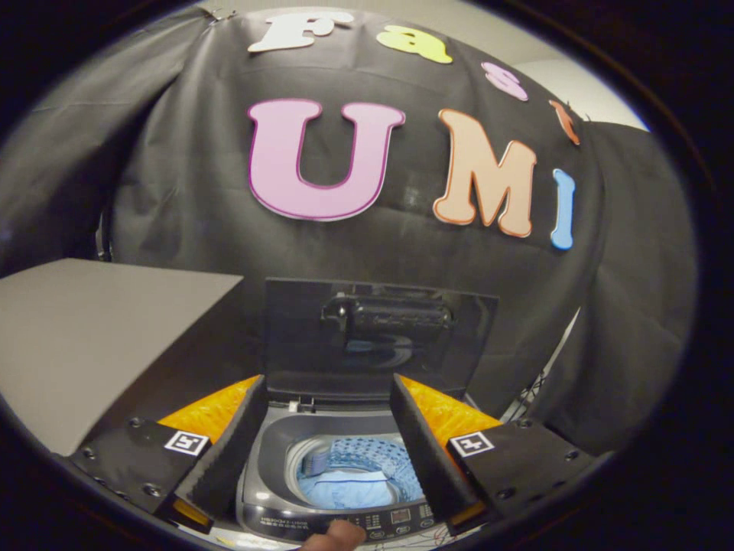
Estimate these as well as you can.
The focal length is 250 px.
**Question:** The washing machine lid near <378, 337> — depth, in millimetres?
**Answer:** Depth: 332mm.

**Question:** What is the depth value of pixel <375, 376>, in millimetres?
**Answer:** I'd say 353mm.

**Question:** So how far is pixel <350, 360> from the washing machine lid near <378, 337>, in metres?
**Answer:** I get 0.057m.

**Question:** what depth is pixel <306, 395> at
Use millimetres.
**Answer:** The camera is 339mm from pixel <306, 395>.

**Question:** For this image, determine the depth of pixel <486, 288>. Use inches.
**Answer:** That's 22.9in.

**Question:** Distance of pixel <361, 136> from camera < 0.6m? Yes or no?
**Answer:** yes

